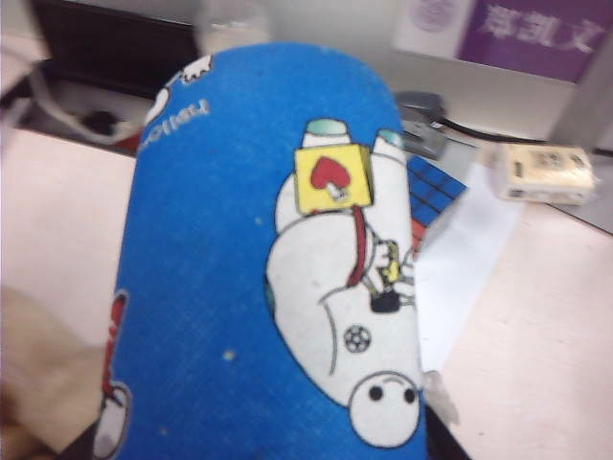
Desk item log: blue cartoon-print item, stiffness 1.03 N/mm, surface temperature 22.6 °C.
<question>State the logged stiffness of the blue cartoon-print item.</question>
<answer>The logged stiffness of the blue cartoon-print item is 1.03 N/mm.</answer>
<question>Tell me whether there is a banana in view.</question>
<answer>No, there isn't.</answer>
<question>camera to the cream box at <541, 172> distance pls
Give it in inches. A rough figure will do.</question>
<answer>About 17 inches</answer>
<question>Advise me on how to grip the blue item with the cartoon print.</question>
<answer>Grip it gently across its narrower width, using light pressure so the printed surface isn't scratched or crushed.</answer>
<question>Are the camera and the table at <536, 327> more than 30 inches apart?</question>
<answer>No</answer>
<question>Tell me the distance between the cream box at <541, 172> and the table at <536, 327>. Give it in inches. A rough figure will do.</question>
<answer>About 6 inches</answer>
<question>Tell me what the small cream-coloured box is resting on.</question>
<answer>The small cream-coloured box is resting on the light-coloured desk.</answer>
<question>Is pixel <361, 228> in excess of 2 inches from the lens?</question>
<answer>Yes</answer>
